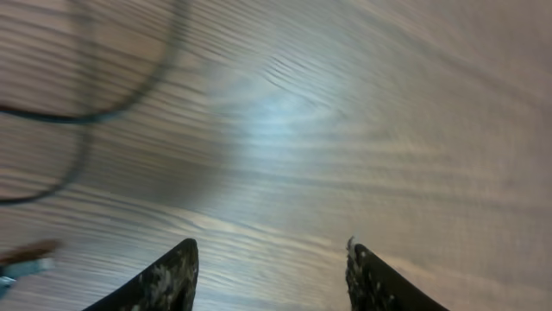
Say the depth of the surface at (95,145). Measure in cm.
Around 21.2 cm

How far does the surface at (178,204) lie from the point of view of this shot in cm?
Around 23.5 cm

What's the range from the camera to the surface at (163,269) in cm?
Around 6.9 cm

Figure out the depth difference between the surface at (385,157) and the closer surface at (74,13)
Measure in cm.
Around 8.1 cm

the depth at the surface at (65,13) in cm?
Around 19.4 cm

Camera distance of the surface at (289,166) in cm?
Around 25.3 cm

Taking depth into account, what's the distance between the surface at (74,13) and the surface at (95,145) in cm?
Around 9.4 cm

